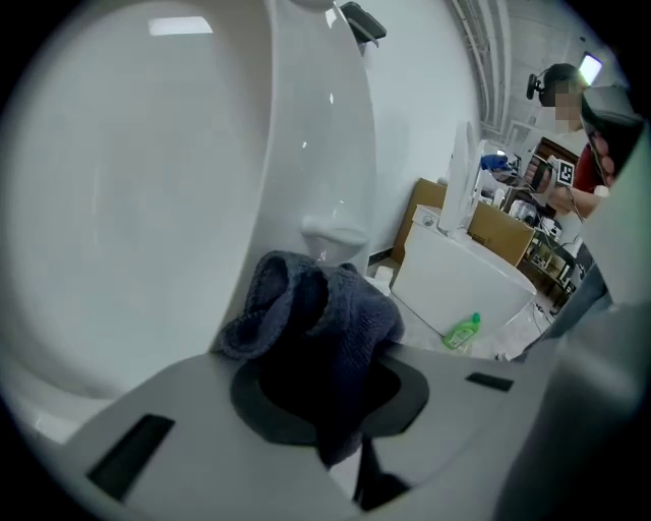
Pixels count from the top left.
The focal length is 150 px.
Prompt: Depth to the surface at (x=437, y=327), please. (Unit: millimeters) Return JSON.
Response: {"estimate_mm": 631}

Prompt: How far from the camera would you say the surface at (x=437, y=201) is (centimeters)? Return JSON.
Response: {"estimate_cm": 84.1}

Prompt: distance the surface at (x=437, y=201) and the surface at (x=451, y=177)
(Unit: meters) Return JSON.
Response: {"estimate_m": 0.433}

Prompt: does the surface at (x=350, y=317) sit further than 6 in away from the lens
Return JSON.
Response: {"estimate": false}

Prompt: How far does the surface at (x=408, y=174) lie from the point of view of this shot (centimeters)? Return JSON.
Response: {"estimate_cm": 81.0}

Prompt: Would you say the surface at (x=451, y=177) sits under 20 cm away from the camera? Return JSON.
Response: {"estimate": false}

